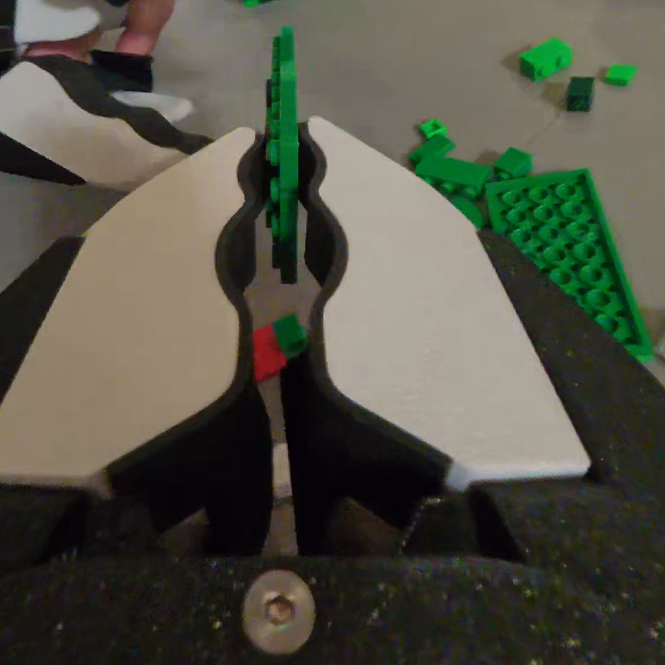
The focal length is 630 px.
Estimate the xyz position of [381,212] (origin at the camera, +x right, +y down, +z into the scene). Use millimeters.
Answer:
(8, -20, 99)

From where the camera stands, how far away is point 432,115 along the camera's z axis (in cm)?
24.0

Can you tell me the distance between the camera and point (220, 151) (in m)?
0.109

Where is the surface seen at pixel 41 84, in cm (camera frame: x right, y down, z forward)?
(-8.6, -7.3, 16.9)

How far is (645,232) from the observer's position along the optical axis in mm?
191

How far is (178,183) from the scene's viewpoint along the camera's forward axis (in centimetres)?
10.2

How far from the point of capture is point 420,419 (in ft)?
0.243

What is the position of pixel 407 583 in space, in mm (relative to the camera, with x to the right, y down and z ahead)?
(6, 19, 59)

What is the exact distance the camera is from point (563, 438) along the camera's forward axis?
0.074 metres

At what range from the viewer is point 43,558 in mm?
62

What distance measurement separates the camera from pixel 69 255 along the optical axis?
0.088 meters

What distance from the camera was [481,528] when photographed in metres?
0.070
